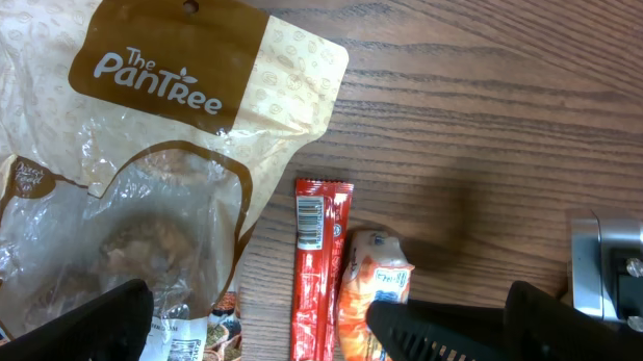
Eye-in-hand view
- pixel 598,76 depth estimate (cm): 22
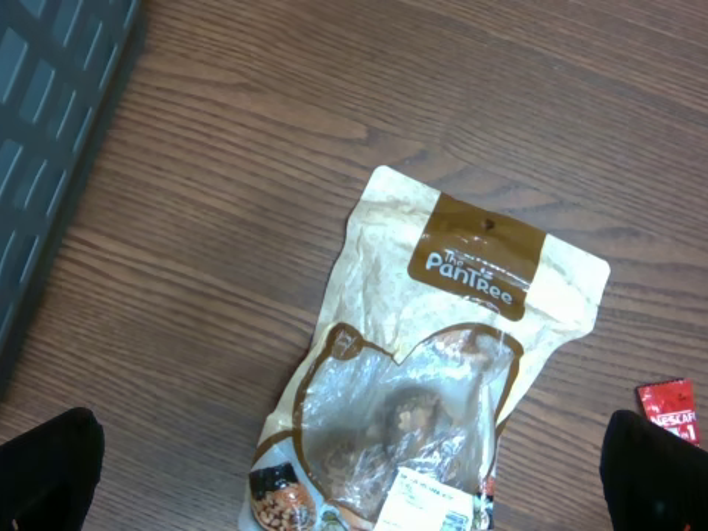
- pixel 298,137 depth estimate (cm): 30
